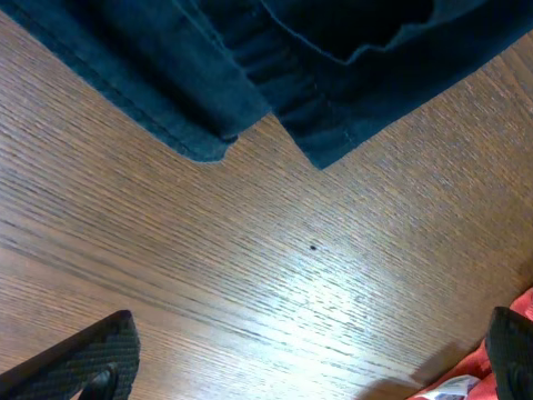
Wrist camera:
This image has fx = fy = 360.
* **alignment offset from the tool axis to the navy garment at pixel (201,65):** Left by 2.8 cm, then up by 6.3 cm.
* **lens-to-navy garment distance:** 9.0 cm.
